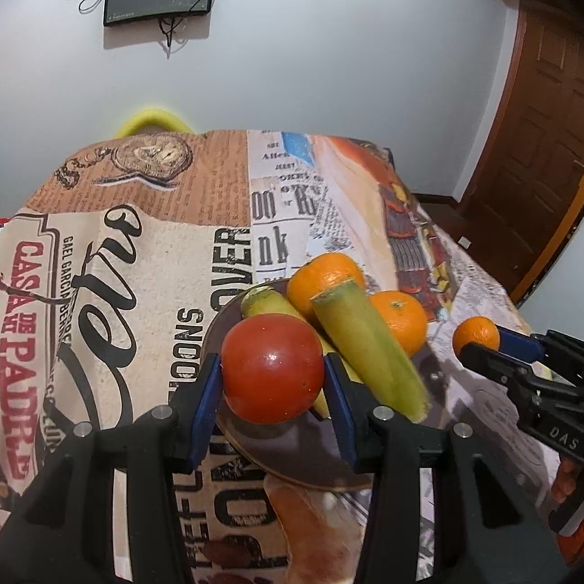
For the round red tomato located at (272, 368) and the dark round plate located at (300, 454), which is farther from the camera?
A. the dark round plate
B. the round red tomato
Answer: A
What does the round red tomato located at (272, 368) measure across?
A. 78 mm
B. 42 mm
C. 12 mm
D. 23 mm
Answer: B
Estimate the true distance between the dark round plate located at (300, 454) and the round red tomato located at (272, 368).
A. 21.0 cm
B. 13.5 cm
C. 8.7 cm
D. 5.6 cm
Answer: C
